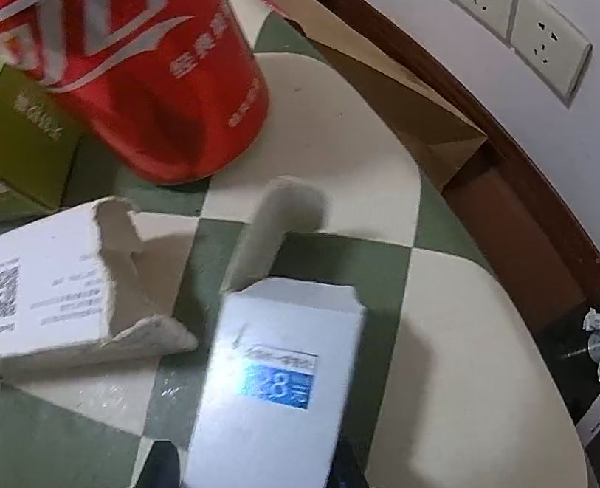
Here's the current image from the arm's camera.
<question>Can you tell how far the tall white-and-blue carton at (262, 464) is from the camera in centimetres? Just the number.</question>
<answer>9.2</answer>
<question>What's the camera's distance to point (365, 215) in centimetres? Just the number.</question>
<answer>15.2</answer>
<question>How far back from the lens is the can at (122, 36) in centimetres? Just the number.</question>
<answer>10.0</answer>
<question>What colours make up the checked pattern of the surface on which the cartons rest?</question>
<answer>The checked pattern is dark green and cream.</answer>
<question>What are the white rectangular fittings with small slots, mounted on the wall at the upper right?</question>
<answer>Electrical wall sockets</answer>
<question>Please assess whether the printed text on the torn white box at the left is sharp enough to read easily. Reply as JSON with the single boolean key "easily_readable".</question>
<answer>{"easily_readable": false}</answer>
